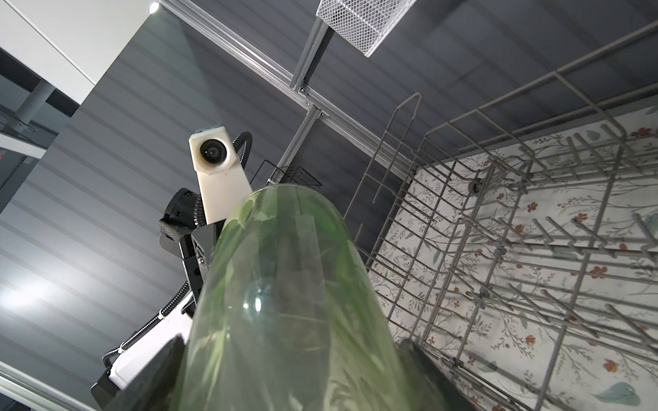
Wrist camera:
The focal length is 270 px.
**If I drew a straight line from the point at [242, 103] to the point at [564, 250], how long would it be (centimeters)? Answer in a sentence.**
The vector from the point at [242, 103] to the point at [564, 250] has a length of 78.3 centimeters.

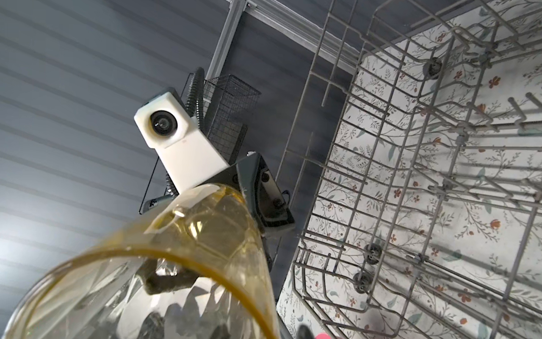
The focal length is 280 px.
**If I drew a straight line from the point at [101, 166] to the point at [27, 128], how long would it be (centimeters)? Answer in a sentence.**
The vector from the point at [101, 166] to the point at [27, 128] has a length of 17.1 centimeters.

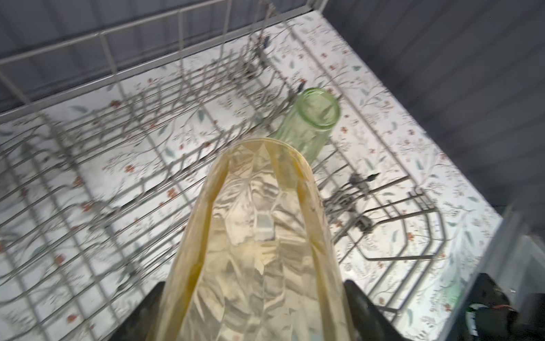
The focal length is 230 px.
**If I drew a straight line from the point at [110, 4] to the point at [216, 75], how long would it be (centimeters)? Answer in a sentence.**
The vector from the point at [110, 4] to the point at [216, 75] has a length of 20.7 centimeters.

